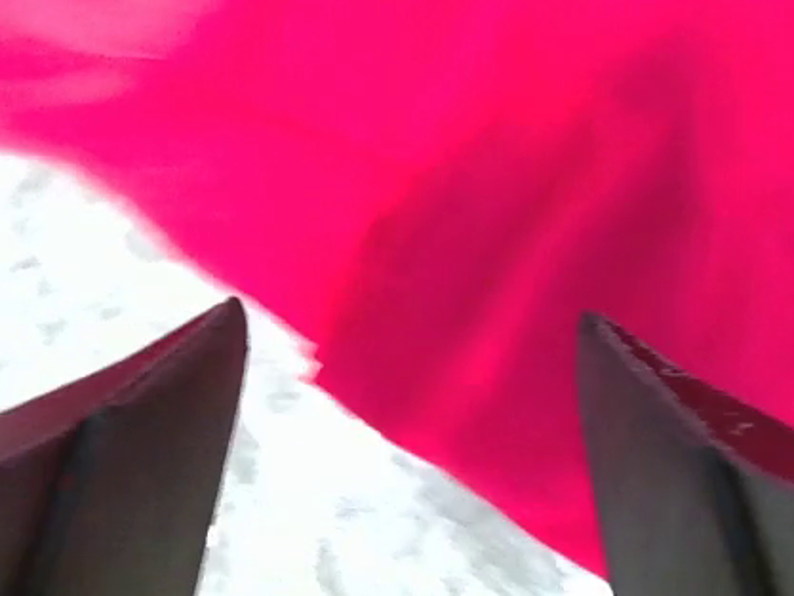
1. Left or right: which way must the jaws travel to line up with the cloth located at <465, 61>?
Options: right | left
right
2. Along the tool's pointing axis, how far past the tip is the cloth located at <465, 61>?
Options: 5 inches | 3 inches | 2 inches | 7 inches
3 inches
